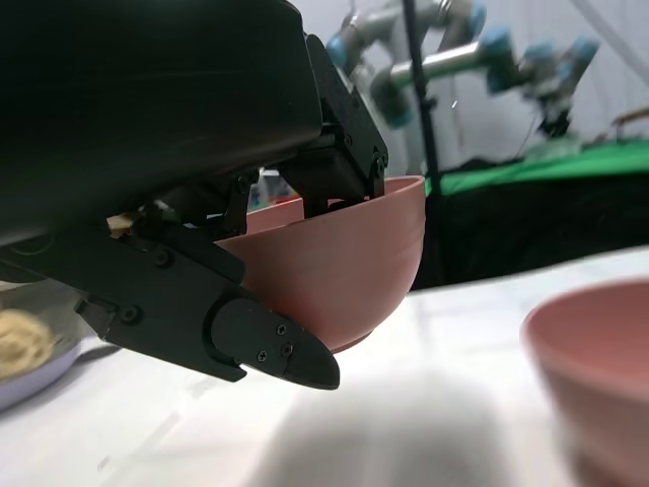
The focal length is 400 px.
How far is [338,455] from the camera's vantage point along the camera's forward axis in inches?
7.98

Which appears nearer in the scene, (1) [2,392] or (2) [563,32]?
(1) [2,392]

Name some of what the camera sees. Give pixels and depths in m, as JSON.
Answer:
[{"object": "bowl", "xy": [325, 260], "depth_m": 0.129}]

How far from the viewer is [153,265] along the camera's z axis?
8.7cm

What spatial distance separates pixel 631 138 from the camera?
44.09 inches

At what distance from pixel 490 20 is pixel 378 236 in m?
2.215

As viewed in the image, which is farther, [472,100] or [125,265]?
[472,100]

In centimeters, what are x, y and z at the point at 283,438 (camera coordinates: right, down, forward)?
(-2.6, 11.0, 22.6)

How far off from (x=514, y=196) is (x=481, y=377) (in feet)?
2.155

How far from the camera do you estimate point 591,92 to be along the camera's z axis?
71.78 inches

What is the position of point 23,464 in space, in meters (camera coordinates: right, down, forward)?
(-0.193, 0.139, 0.252)

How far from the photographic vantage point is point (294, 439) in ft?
0.734

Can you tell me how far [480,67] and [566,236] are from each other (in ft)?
2.433

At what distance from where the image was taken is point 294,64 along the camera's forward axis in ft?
0.259

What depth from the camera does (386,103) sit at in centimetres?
173.9

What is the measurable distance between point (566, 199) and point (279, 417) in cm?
75.2

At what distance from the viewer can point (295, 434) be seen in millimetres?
229

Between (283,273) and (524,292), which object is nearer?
(283,273)
